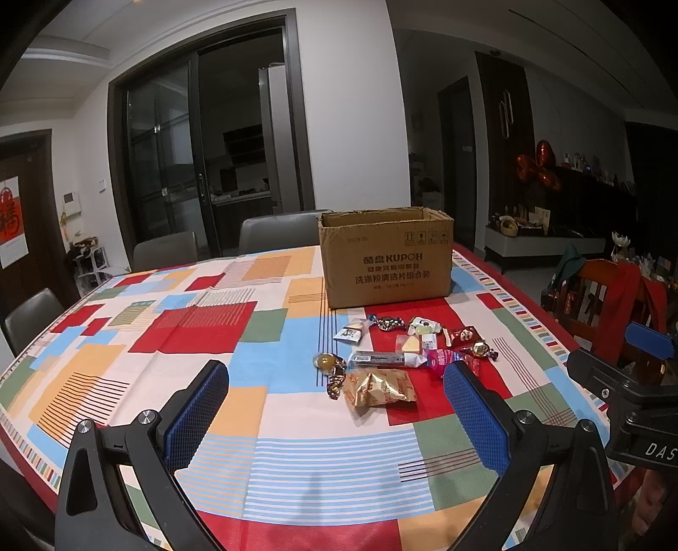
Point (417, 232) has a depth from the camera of 0.42 metres.
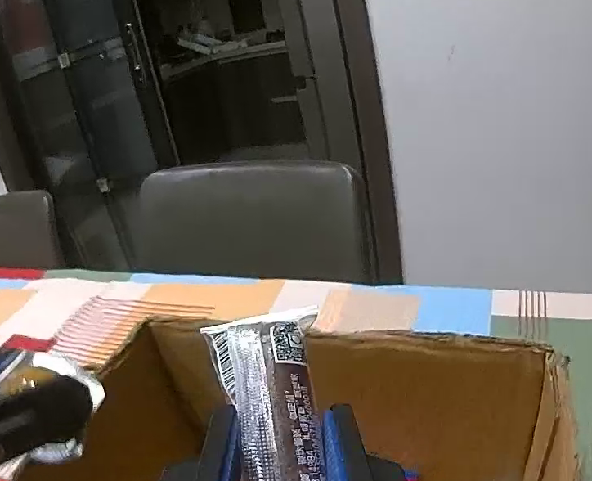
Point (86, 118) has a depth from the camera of 1.74 metres.
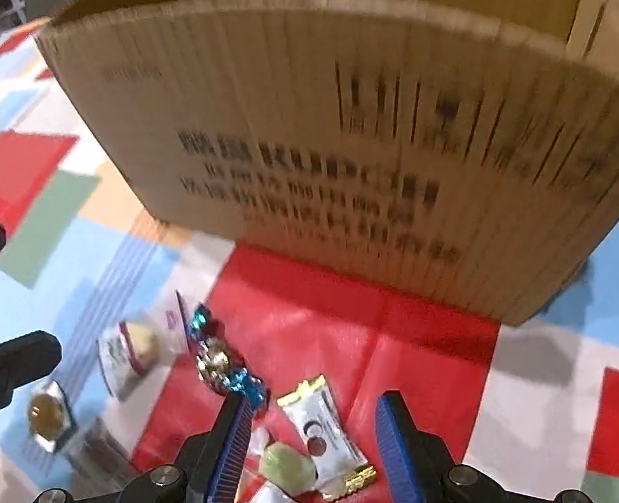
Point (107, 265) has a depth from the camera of 0.24 metres.
